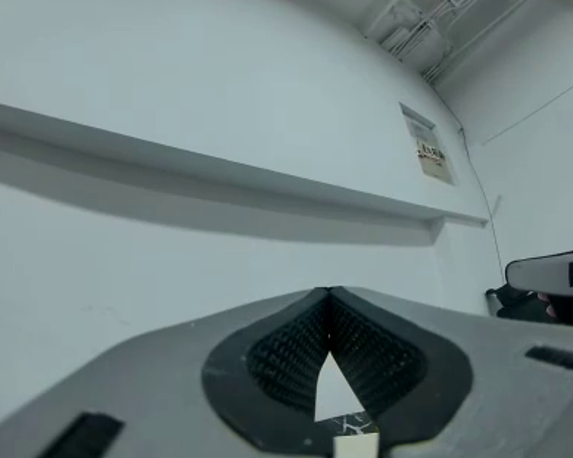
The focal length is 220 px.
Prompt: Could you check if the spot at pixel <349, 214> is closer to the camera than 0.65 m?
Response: No

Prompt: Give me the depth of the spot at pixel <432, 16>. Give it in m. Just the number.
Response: 1.068

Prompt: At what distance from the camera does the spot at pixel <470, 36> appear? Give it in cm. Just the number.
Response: 117.9

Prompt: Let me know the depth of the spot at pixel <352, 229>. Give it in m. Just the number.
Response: 0.917

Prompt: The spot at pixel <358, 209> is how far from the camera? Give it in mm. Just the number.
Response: 957

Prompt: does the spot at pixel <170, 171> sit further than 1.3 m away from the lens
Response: No

